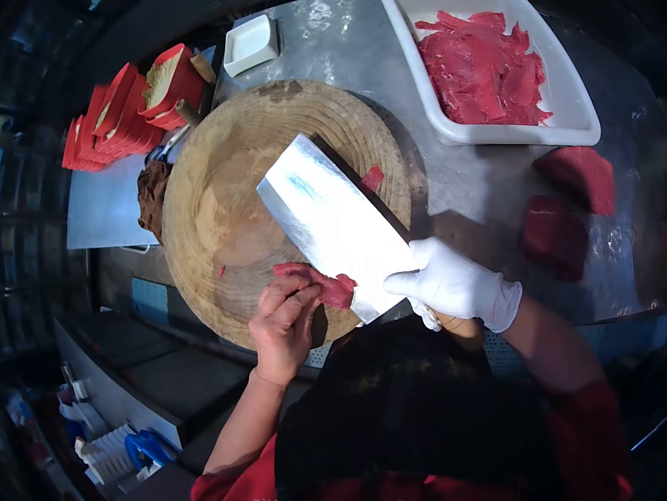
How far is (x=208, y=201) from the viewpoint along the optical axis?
360 millimetres

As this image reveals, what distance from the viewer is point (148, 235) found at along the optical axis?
0.52 meters

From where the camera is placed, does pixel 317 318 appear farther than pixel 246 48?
No

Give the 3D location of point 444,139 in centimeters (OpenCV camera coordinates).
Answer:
(18.2, -18.1, 36.5)

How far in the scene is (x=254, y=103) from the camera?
13.28 inches

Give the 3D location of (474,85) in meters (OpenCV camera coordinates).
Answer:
(0.222, -0.258, 0.294)

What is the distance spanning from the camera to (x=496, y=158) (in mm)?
359

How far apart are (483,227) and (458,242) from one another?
2.07 inches

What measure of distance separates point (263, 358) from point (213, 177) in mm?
277

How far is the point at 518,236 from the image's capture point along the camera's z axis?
1.140ft

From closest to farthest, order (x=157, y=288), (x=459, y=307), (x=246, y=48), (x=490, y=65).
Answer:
(x=459, y=307)
(x=490, y=65)
(x=246, y=48)
(x=157, y=288)

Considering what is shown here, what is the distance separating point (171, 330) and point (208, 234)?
1.54 meters

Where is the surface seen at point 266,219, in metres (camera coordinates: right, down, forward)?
(-0.091, -0.042, 0.337)

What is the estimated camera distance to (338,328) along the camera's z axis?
318mm

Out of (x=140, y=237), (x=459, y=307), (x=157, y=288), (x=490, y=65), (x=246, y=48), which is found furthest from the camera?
(x=157, y=288)

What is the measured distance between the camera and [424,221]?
397mm

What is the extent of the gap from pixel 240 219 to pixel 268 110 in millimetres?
170

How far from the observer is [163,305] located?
4.825 ft

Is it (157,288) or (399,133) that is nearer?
(399,133)

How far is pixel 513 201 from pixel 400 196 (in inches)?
9.22

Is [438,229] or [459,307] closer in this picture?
[459,307]

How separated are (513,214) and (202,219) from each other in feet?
1.67

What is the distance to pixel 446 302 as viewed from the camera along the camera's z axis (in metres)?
0.23
